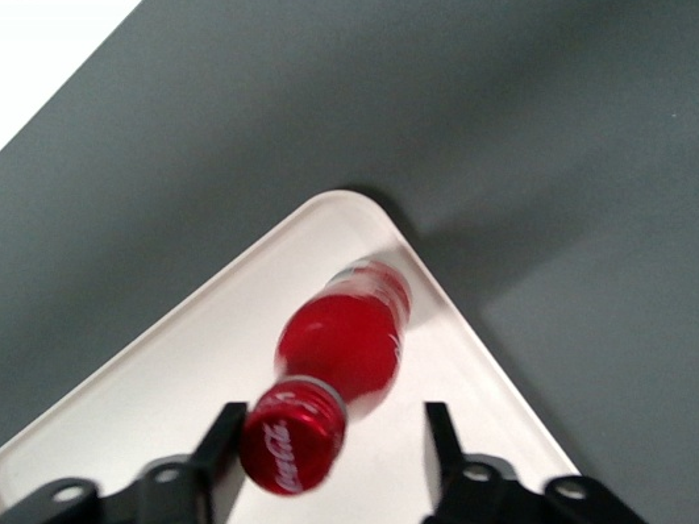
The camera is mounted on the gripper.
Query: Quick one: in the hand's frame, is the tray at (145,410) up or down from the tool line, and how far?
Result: 0.075 metres down
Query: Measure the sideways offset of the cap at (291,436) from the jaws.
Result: 0.007 metres left
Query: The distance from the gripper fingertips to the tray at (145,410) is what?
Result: Approx. 0.232 metres
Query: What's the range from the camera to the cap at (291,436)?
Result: Approx. 0.124 metres
